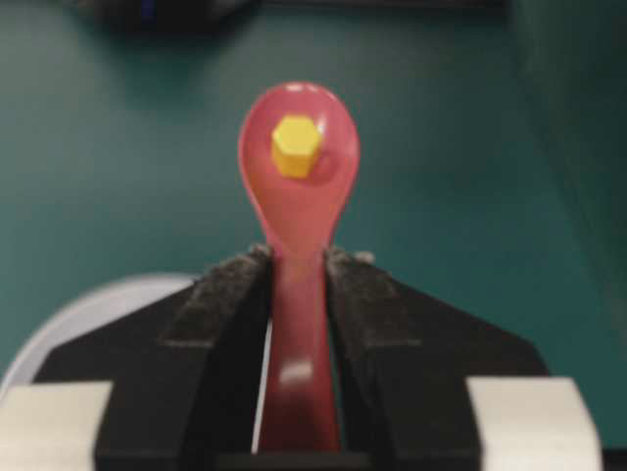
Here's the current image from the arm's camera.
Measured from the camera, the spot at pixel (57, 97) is 49 centimetres away.
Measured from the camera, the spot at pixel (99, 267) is 42 centimetres away.
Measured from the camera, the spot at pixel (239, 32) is 57 centimetres away.
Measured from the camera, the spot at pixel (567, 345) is 43 centimetres away.
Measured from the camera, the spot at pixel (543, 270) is 46 centimetres away.
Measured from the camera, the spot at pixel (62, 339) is 33 centimetres away.
